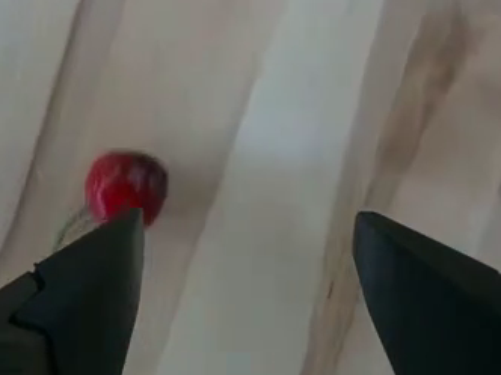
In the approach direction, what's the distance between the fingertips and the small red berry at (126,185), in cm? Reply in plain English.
The forward offset of the small red berry at (126,185) from the gripper's fingertips along the tool axis is 2.4 cm.
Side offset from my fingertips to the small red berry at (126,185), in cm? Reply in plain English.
Relative to the jaws, the side-to-side position of the small red berry at (126,185) is 3.2 cm left.
